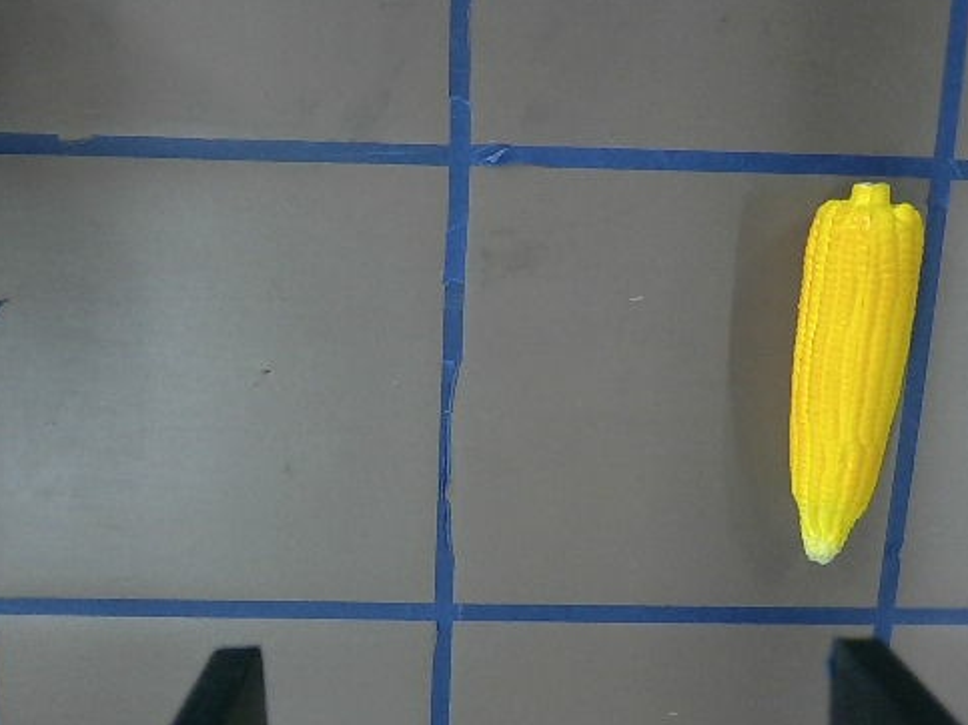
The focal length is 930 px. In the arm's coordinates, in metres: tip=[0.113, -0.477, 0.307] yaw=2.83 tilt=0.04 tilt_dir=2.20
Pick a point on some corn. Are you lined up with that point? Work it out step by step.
Corn: pixel (862, 257)
Spot straight below the gripper: (481, 365)
Error right in the picture ≈ 0.170 m
Error up in the picture ≈ 0.054 m
Picture right, in the arm's axes = (cos(yaw), sin(yaw)) = (cos(2.83), sin(2.83)) = (-0.952, 0.307)
Picture up, in the arm's axes = (-sin(yaw), cos(yaw)) = (-0.307, -0.952)
Move = error right × picture right + error up × picture up = 0.170 × (-0.952, 0.307) + 0.054 × (-0.307, -0.952) = (-0.178, 0.001) m
New position = tip + move = (0.113, -0.477) + (-0.178, 0.001) = (-0.065, -0.476) m
Length of the move = √((-0.178)² + 0.001²) = 0.178 m
Lined up (within 0.02 m)? 0.178 ≥ 0.02, so no
